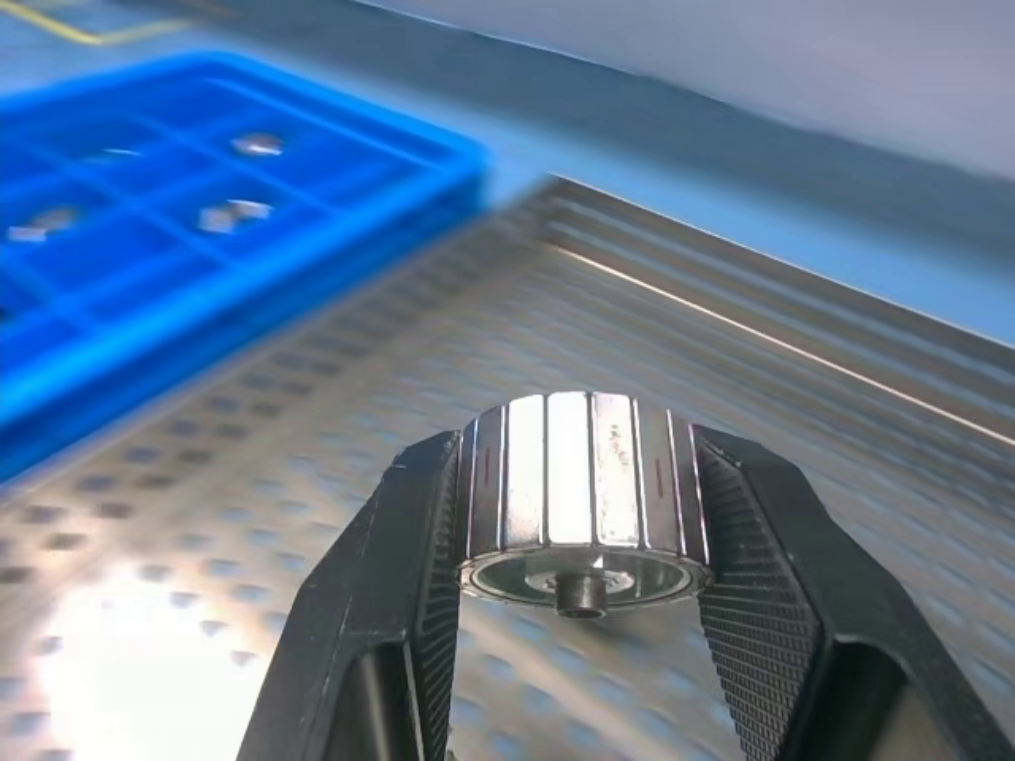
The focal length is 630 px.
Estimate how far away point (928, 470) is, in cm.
26.1
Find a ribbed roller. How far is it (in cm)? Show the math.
Location: (584, 514)
Endpoints: (459, 514), (698, 494)
Apparent size = √((698 − 459)² + (514 − 494)²) = 240 px
Real size ≈ 3.1 cm
Distance from the camera = focal length × real size / apparent size = 630 × 3.1 / 240 = 8.1 cm
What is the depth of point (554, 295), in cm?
33.5
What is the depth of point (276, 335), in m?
0.28
